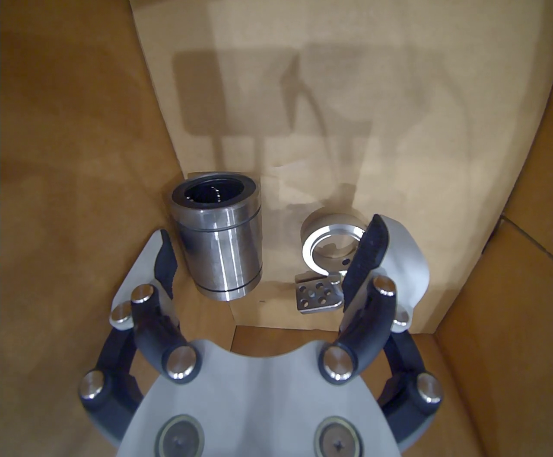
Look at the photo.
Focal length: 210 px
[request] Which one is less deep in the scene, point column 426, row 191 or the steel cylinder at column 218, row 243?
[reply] The steel cylinder at column 218, row 243 is nearer.
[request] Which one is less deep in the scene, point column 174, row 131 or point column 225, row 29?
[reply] Point column 225, row 29 is nearer.
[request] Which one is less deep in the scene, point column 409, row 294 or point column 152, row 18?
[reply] Point column 409, row 294 is nearer.
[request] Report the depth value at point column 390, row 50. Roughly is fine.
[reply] Somewhere near 4 inches.
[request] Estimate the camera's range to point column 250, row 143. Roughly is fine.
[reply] Approximately 5 inches.
